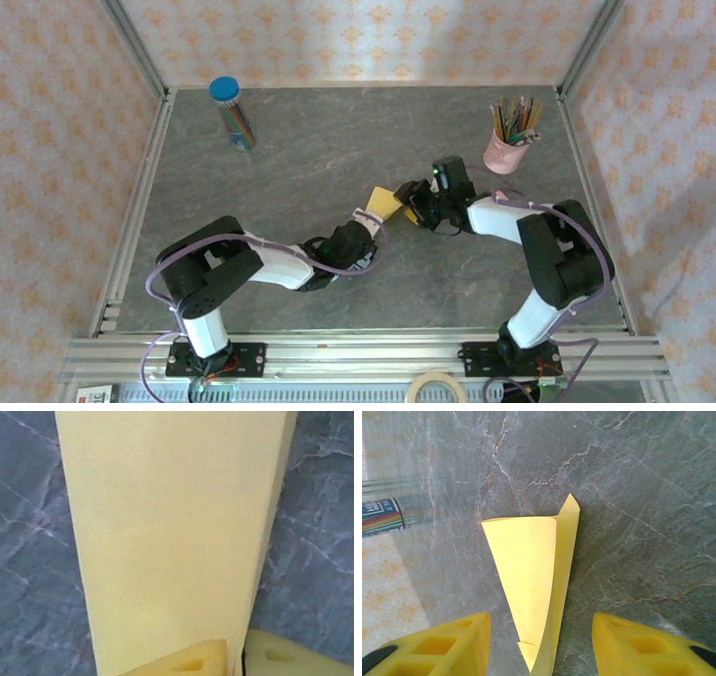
Report the point-to-point distance between the plane near 180,437 and the point at 132,486. (Unit: mm) Return JSON.
=> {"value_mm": 17}
What's the z-distance of the point at 56,612 from the camera in mm? Return JSON.
=> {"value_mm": 113}
What's the camera's distance to the plane near 180,437 in mm? Return JSON.
=> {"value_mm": 114}
Checking: how far is the point at 290,573 from my camera right now in mm? Return JSON.
=> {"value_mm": 105}
Tell me the distance between the camera and the point at 121,608. (Unit: mm) Return JSON.
=> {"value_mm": 107}
The point at 121,608 to the point at 290,573, how far in mm? Return JSON.
=> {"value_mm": 38}
